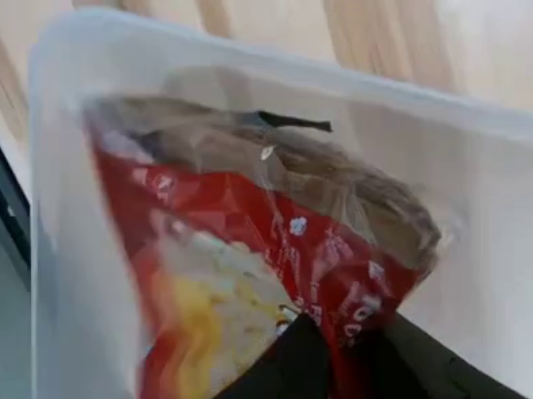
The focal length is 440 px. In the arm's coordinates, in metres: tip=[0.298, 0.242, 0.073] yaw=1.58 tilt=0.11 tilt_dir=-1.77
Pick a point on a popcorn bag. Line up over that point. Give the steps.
Popcorn bag: at (272, 231)
Going straight down, the gripper lands at: (341, 319)
Offset right in the image ~ -0.017 m
Offset up in the image ~ 0.023 m
Image right, in the arm's axes = (cos(yaw), sin(yaw)) = (cos(1.58), sin(1.58)) = (-0.009, 1.000)
Image up, in the arm's axes = (-sin(yaw), cos(yaw)) = (-1.000, -0.009)
Move = offset right * image right + offset up * image up = -0.017 * (-0.009, 1.000) + 0.023 * (-1.000, -0.009) = (-0.023, -0.017) m
Goal = tip + move = (0.298, 0.242) + (-0.023, -0.017) = (0.275, 0.225) m
Distance to move = sqrt((-0.023)**2 + (-0.017)**2) = 0.029 m
Already lined up (within 0.02 m)? 0.029 >= 0.02, so no
